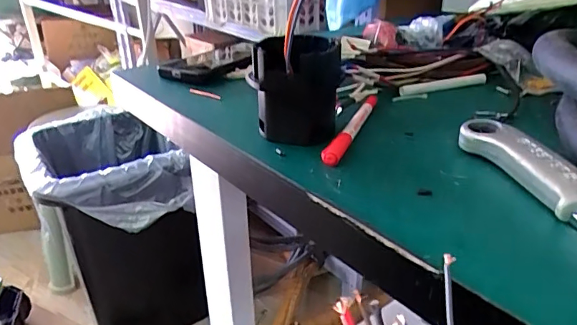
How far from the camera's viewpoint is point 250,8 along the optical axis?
1.103 m

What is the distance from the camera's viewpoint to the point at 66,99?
143.6 cm

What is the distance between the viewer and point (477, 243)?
0.868 ft

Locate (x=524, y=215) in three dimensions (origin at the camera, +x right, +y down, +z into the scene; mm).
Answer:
(146, 32, 297)

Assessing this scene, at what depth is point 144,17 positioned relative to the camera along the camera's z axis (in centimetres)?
153.8

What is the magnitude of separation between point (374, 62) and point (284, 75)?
0.150 metres

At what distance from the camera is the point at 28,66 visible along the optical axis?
2559 mm

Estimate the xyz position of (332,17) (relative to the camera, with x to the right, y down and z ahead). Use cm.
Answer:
(8.1, -26.8, 89.0)

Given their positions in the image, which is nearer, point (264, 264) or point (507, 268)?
point (507, 268)

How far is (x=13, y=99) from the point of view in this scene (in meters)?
1.459

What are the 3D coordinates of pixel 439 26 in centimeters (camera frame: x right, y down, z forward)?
(18.3, -16.4, 58.1)

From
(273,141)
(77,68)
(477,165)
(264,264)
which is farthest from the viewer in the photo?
(77,68)

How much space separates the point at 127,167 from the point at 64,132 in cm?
33.0

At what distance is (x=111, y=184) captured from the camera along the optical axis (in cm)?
96.0

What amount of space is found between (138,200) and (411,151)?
713 millimetres

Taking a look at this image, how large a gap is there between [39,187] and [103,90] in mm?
1628

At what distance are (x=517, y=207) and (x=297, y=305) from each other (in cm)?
106.4

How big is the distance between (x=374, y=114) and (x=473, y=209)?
0.165 metres

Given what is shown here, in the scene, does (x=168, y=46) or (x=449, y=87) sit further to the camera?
(x=168, y=46)

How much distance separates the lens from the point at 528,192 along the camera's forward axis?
0.314 meters

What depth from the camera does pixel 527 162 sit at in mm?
319

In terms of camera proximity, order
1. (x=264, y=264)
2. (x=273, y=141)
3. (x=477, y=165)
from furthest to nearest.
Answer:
(x=264, y=264)
(x=273, y=141)
(x=477, y=165)

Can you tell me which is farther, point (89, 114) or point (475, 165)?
point (89, 114)
